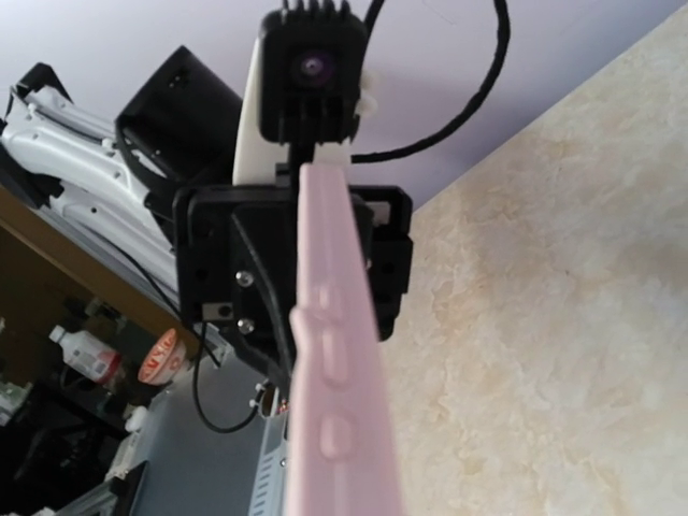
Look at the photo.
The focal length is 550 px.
In this image, the depth of the spot at 171,475 is roughly 73.3 cm.
Measured in 3D, the distance from the spot at 677,321 to the spot at 171,352 is 82.3 cm.
Looking at the spot at 498,329 and the spot at 10,497, the one further back is the spot at 10,497.
When the spot at 161,205 and the spot at 171,352 are compared by distance to the camera, the closer is the spot at 161,205.
Relative to the camera, the spot at 677,321 sits at a depth of 31.6 cm.
Measured in 3D, the distance from the spot at 171,475 to the spot at 498,329 is 53.3 cm.
The spot at 111,409 has a depth from the camera of 340.6 cm.
Measured in 3D, the distance from the spot at 10,497 to the spot at 111,409 is 97.9 cm.
